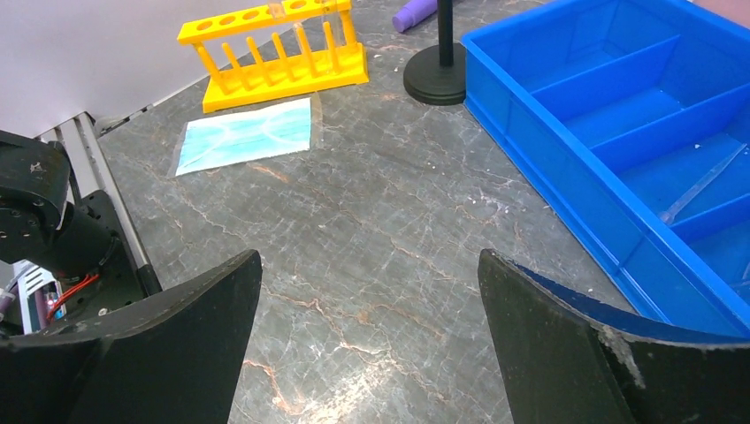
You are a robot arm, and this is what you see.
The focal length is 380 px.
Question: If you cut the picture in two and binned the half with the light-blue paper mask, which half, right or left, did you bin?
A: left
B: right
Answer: A

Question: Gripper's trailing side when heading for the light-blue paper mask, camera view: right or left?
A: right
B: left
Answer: A

